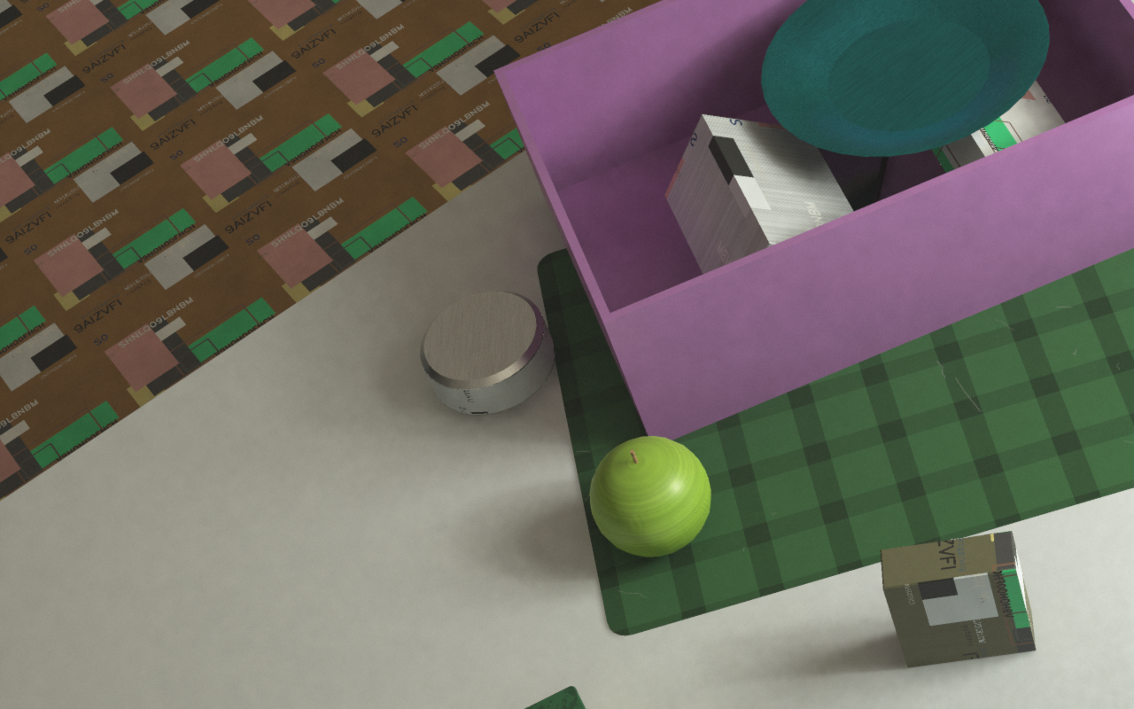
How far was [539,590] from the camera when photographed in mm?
1559

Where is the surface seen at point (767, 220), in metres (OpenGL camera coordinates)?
(0.124, 0.083, -1.572)

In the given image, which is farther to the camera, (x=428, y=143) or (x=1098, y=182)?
(x=428, y=143)

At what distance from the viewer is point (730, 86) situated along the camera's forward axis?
5.786 ft

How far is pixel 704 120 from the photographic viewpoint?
5.381 feet

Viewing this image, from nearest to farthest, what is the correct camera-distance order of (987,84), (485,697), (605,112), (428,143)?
(485,697), (987,84), (605,112), (428,143)

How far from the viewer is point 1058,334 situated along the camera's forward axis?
1578mm

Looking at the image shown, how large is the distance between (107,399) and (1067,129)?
58.71 inches

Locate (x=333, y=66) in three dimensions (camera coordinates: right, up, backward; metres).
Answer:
(-0.279, 0.343, -3.040)

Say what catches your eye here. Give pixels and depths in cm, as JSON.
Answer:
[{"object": "box", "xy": [958, 599], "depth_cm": 139.8}]

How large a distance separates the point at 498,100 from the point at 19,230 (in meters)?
0.591

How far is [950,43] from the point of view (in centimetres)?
165.3

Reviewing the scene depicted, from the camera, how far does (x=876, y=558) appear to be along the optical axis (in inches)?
59.20

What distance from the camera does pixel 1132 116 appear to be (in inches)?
60.22

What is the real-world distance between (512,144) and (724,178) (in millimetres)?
1266

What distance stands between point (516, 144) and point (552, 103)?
3.711 ft

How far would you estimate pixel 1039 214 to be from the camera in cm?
156.3

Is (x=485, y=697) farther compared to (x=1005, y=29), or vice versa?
(x=1005, y=29)
